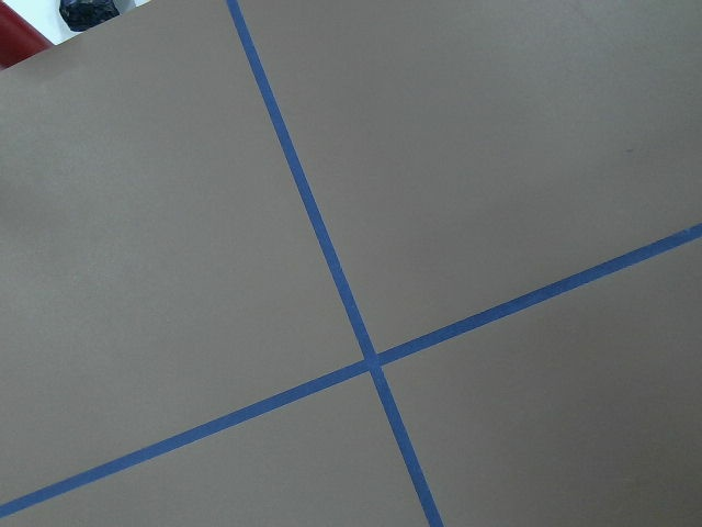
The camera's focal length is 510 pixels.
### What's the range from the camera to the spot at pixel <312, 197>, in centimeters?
44.3 centimeters

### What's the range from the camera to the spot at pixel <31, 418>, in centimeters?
44.3 centimeters

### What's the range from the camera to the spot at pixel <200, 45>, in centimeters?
48.1 centimeters

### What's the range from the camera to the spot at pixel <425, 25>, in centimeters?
45.4 centimeters

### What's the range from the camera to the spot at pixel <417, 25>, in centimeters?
45.5 centimeters

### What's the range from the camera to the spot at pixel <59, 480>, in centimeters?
43.1 centimeters

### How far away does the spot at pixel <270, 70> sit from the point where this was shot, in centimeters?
46.7 centimeters

